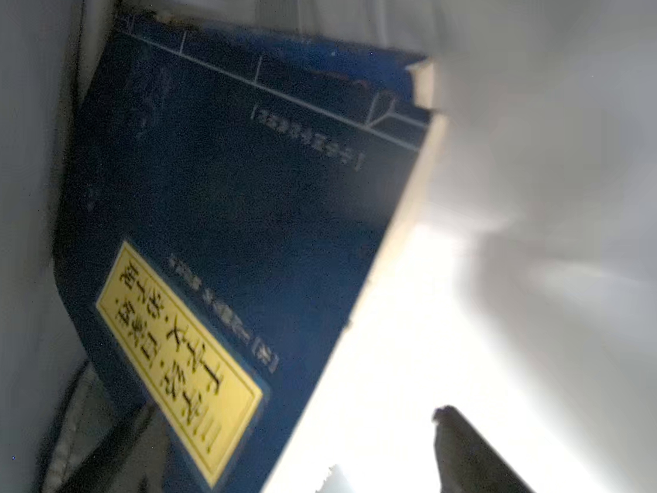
The lateral shift required before the jaws line up with the navy book near <233, 211> is 25 mm to the left.
Ignoring sideways offset, the navy book near <233, 211> is ahead of the fingertips along the gripper's axis by 55 mm.
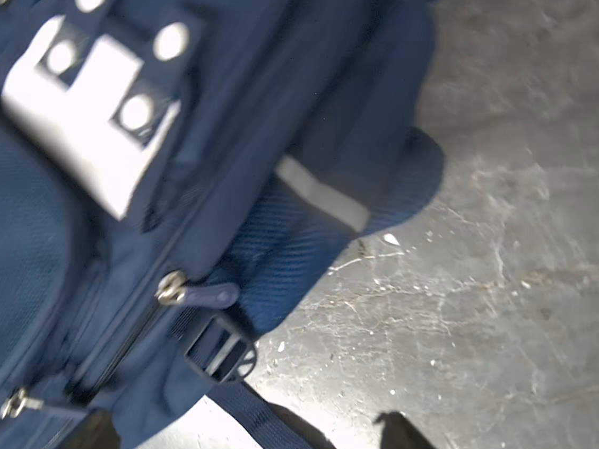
The lateral shift required before the jaws line up with the side buckle near <220, 348> is 19 mm to the left.
Ignoring sideways offset, the side buckle near <220, 348> is ahead of the fingertips along the gripper's axis by 74 mm.
